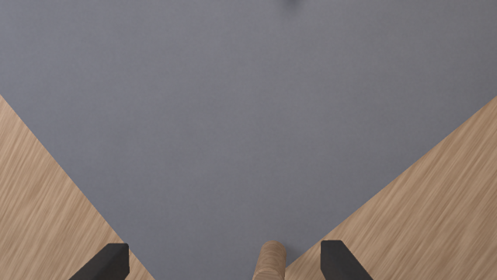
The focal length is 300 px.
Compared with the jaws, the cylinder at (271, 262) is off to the right.
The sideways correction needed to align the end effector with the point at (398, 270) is 5.7 inches right.
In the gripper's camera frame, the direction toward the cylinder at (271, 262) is down.
